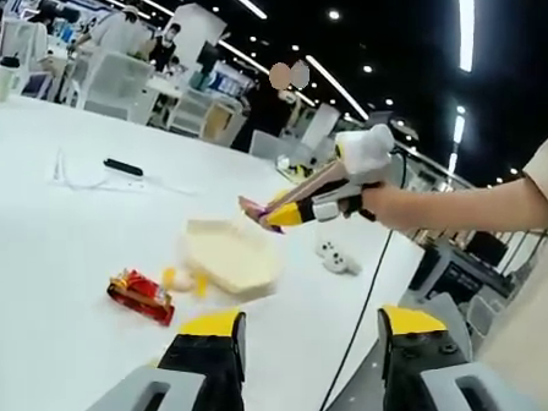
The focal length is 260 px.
viewer distance to the spot at 122,81 (feet) = 4.7
farthest of the spot at 390,367 and the spot at 234,113 = spot at 234,113
3D distance between the spot at 390,367 and the spot at 122,81 (feet) = 6.5
real distance the spot at 231,341 to the spot at 171,3 (feet) = 21.8
range offset the spot at 171,3 behind the spot at 124,104 (feet) = 8.7
the spot at 327,173 vs the spot at 231,341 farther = spot at 327,173
